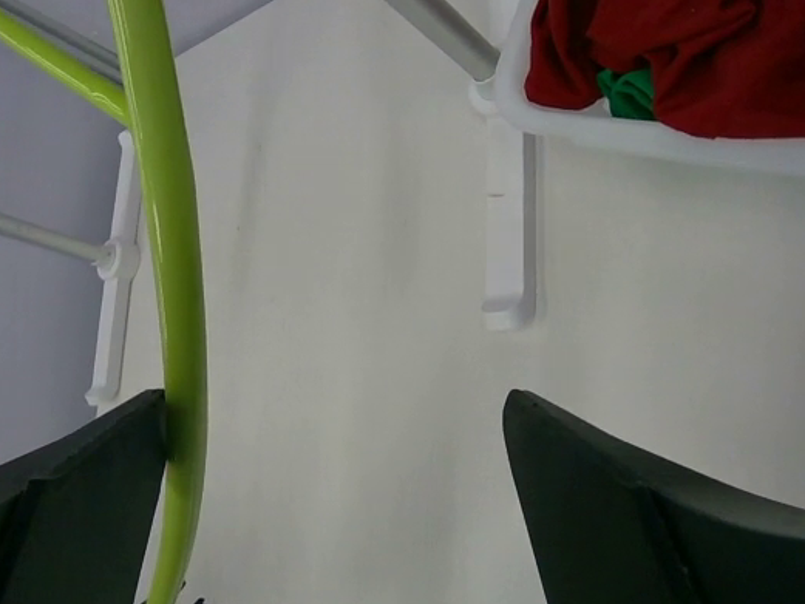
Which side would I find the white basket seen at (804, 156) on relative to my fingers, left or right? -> right
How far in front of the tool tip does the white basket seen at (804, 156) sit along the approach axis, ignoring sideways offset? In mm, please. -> 124 mm
